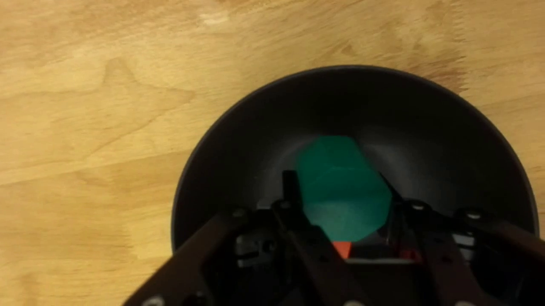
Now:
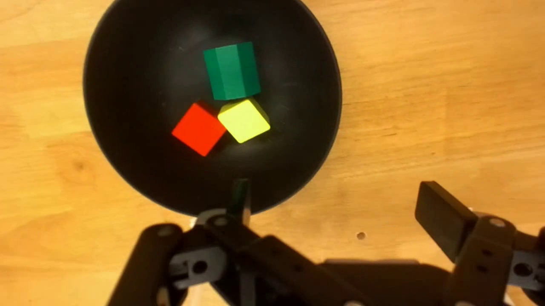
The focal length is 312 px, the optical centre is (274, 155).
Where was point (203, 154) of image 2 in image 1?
hidden
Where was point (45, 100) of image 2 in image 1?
[157, 218]
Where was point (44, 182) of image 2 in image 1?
out of view
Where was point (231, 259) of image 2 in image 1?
on the gripper
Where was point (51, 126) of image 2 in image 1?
[160, 246]
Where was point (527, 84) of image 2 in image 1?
out of view
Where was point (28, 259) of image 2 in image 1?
out of view
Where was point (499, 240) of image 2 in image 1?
on the gripper
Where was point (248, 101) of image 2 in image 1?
hidden
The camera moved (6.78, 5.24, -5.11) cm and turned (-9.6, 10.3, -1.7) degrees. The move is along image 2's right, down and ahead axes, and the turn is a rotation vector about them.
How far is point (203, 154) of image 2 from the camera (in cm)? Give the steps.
Match in image 1: hidden, so can't triangulate
Estimated depth: about 26.3 cm
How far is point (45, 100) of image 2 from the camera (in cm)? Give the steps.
Match in image 1: (157, 218)
Lens distortion: small
With the camera's turn undone = (157, 218) rotated by (9.6, -10.3, 1.7) degrees = (89, 163)
Shift in y = 163 - 100 = 63 px
Pixels from centre = 163 - 155 = 8 px
Depth = (focal length * move down - pixels from centre * move ahead) / shift = (312 * 5.24 - 8 * (-5.11)) / 63 = (1634.88 - (-40.88)) / 63 = 1675.76 / 63 = 26.6 cm
